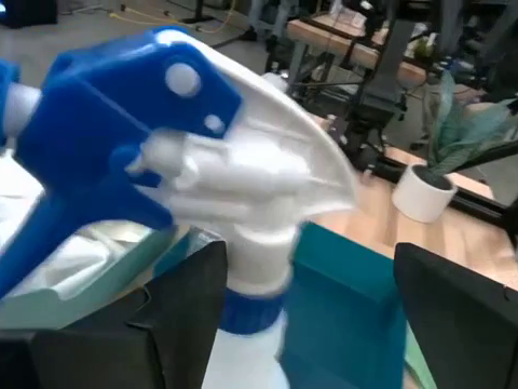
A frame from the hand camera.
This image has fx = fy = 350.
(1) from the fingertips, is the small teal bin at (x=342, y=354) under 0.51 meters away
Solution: Yep.
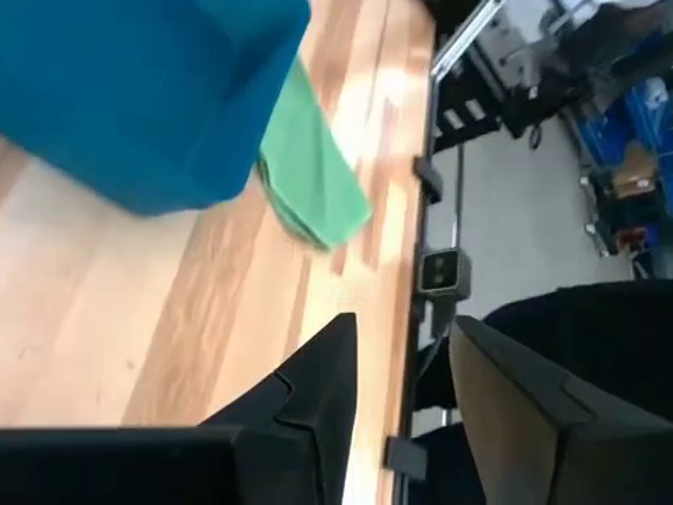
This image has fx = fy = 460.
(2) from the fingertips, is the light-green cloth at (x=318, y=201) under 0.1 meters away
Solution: Nope.
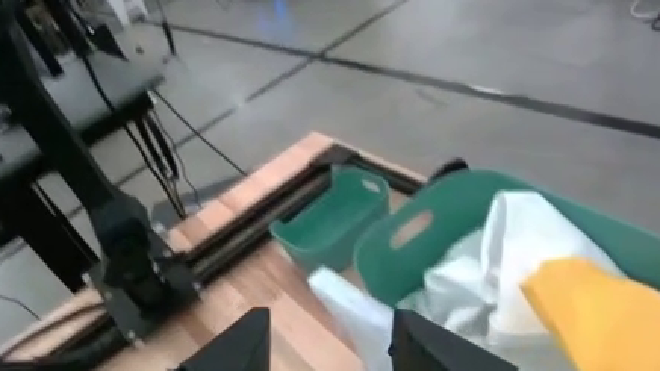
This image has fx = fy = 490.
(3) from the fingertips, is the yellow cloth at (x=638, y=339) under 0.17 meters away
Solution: Nope.
